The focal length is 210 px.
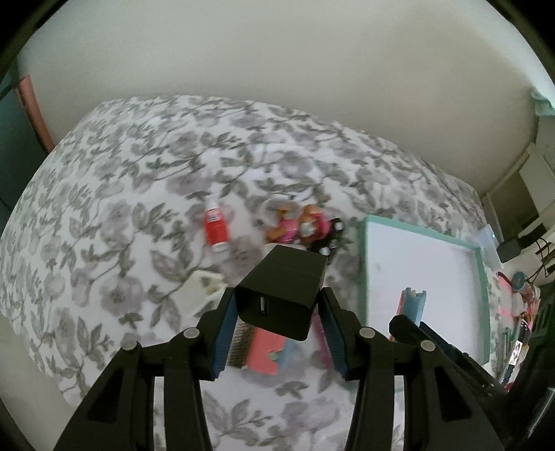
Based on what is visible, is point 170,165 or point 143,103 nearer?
point 170,165

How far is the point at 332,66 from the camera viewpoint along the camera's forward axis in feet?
1.122

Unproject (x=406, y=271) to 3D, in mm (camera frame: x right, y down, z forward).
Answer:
(190, 49, 268)

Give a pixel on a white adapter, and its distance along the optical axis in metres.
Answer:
[199,291], 0.229 metres

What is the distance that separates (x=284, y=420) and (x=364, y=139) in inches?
20.20

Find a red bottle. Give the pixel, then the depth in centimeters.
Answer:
[215,229], 24.7 centimeters

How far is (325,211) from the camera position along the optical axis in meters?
0.300

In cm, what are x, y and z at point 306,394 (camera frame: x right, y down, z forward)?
(3.3, 17.3, 18.8)

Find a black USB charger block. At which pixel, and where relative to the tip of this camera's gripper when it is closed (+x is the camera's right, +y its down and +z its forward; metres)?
(283, 290), offset (0.004, -0.008, -0.022)

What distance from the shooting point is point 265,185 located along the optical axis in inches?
12.14

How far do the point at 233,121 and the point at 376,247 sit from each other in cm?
35.3

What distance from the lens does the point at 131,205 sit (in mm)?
268

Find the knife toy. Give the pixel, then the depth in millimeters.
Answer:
(413, 305), 139 millimeters

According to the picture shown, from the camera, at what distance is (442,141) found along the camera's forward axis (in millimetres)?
391

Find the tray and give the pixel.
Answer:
[480,264]

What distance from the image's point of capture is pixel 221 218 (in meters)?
0.258

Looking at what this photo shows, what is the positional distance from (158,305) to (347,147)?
1.347 feet

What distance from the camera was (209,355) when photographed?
0.218 ft

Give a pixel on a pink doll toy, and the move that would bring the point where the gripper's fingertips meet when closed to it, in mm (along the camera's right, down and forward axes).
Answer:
[295, 226], offset (22, -49, 114)

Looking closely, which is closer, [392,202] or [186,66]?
[392,202]

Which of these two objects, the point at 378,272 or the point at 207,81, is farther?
the point at 207,81

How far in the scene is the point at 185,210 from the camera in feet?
0.902

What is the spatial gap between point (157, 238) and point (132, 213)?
0.067 m
